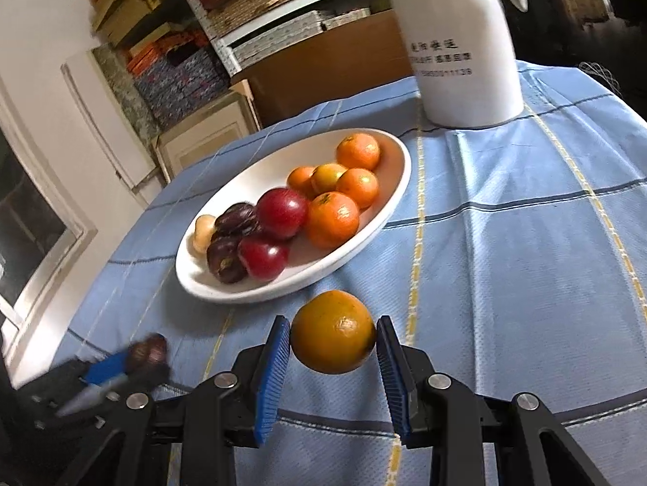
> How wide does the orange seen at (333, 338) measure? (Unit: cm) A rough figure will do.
roughly 3 cm
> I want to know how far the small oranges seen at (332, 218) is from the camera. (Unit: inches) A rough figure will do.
Maybe 9 in.
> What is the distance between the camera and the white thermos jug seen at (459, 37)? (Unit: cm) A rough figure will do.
Maybe 24 cm.
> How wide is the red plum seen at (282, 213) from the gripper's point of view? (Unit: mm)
roughly 38 mm
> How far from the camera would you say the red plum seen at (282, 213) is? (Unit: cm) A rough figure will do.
The depth is 21 cm.
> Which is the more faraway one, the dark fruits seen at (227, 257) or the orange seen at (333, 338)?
That would be the dark fruits.
